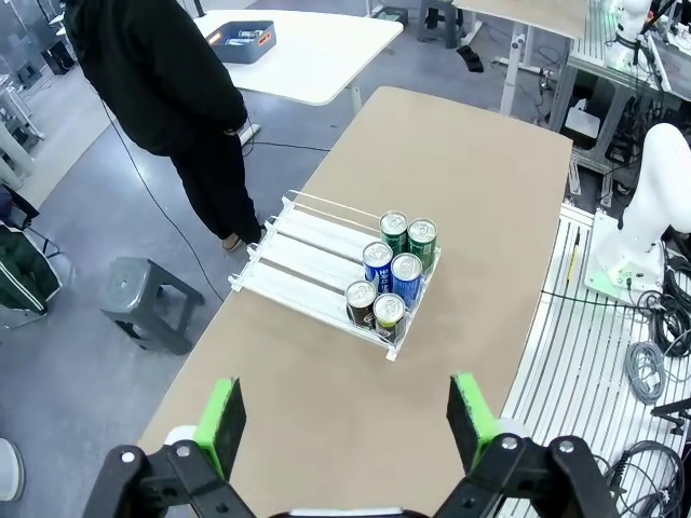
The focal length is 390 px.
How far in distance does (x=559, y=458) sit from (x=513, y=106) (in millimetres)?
2692

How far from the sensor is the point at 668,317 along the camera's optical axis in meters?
0.743

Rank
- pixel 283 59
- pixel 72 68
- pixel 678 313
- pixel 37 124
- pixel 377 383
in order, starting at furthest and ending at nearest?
pixel 72 68 → pixel 37 124 → pixel 283 59 → pixel 678 313 → pixel 377 383

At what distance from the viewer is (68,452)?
57.87 inches

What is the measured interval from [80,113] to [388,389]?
13.437 feet

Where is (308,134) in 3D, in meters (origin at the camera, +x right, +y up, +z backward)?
(-0.245, 0.794, -2.339)

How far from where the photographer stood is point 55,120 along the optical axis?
318.3 centimetres

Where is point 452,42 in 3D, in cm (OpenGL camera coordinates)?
(83.5, 173.0, -266.3)

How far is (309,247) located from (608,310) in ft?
2.457

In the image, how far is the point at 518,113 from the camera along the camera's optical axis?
2.265 metres

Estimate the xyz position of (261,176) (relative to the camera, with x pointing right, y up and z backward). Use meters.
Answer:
(-0.506, 0.500, -2.222)

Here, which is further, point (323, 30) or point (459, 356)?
point (323, 30)

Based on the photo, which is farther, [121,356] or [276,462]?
[121,356]

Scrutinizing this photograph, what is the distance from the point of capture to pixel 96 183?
96.31 inches

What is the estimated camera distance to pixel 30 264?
5.530 feet

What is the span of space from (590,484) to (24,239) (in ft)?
7.988

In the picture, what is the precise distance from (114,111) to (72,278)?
1523mm

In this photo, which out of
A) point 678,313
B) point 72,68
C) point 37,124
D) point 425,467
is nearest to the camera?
point 425,467

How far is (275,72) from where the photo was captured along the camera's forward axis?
1.240 meters

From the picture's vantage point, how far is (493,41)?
272.7 centimetres

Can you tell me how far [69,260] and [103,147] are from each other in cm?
109.4

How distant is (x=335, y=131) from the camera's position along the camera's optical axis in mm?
2328

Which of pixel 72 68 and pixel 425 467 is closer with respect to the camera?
pixel 425 467
